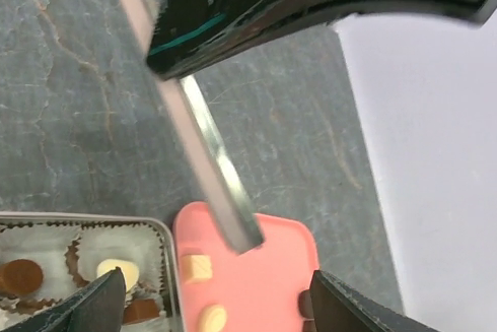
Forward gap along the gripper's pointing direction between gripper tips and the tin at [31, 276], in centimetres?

6.9

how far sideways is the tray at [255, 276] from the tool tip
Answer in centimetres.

4.0 to the right

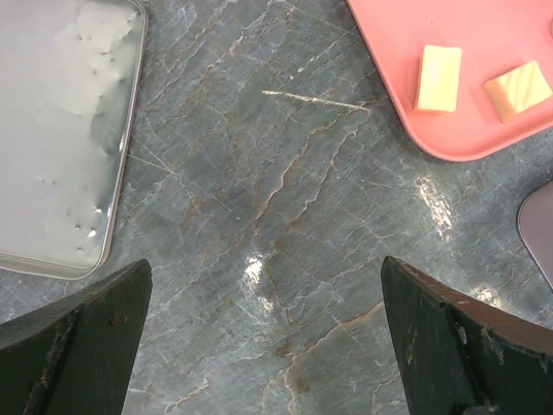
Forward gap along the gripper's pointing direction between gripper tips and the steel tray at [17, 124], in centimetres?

13.2

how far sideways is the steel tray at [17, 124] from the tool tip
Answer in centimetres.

16.2 to the left

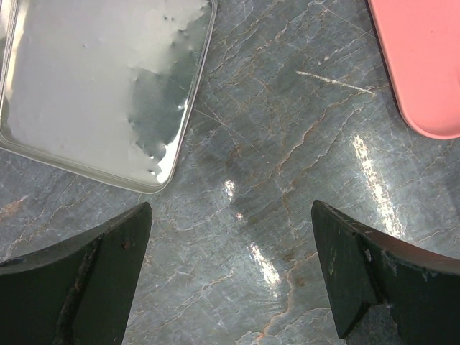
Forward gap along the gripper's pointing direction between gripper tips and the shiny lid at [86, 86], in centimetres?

14.2

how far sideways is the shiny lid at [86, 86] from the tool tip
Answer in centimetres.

13.2 to the left

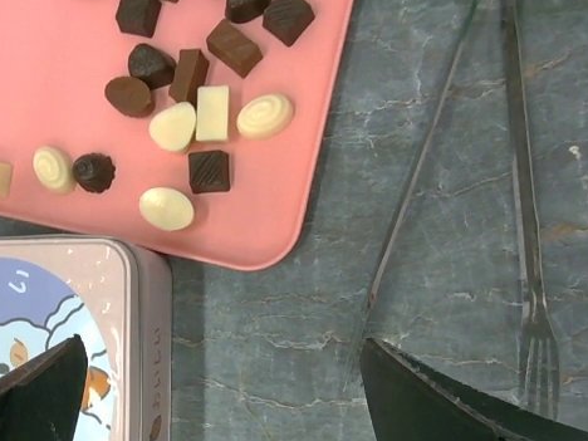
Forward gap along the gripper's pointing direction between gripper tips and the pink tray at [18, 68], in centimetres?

28.6

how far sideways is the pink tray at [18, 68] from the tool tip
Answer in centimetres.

15.7 to the left

